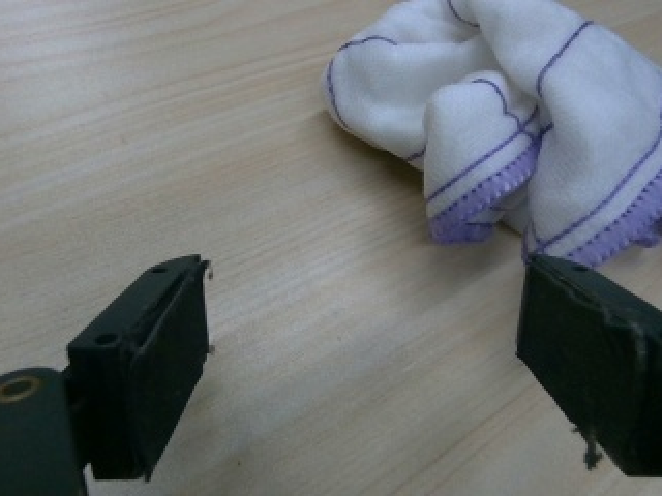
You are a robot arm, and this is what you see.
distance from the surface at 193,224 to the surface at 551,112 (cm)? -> The 3D distance between the surface at 193,224 and the surface at 551,112 comes to 10.6 centimeters.
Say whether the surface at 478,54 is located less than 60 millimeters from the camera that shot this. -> no
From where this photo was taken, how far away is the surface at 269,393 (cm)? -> The surface at 269,393 has a depth from the camera of 11.2 centimeters.
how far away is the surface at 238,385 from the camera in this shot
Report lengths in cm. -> The surface at 238,385 has a depth from the camera of 11.2 centimeters.
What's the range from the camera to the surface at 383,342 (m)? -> The depth of the surface at 383,342 is 0.125 meters.
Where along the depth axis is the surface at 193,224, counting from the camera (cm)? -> In camera coordinates, the surface at 193,224 has a depth of 13.3 centimeters.
